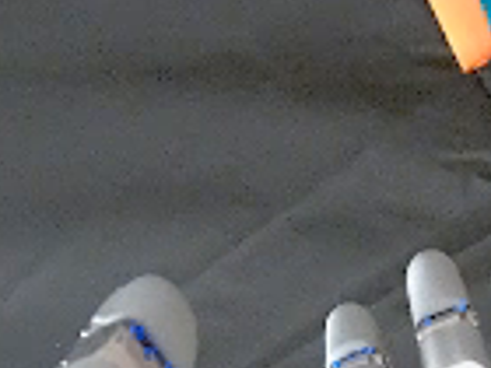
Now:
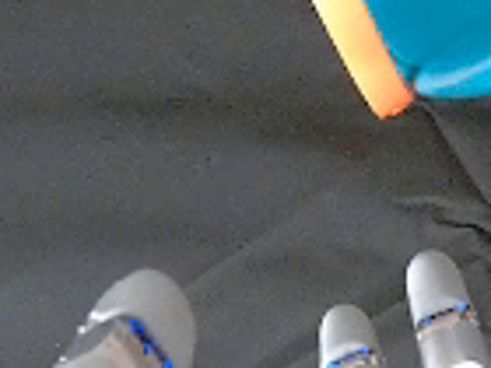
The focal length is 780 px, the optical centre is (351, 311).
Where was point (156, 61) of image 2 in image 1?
[191, 24]
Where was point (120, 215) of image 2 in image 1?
[162, 182]
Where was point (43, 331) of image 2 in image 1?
[87, 302]
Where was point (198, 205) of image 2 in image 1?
[239, 168]
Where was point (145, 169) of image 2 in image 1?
[185, 135]
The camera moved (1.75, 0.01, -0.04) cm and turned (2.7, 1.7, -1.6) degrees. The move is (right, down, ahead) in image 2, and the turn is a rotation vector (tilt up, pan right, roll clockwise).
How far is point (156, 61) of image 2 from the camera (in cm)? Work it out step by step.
Same point in image 1: (191, 24)
Lens distortion: small, but non-square pixels can throw off triangulation
Estimated depth ≈ 63.8 cm
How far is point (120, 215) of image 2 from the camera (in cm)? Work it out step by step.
Same point in image 1: (162, 182)
Lens distortion: small, but non-square pixels can throw off triangulation
Estimated depth ≈ 61.8 cm
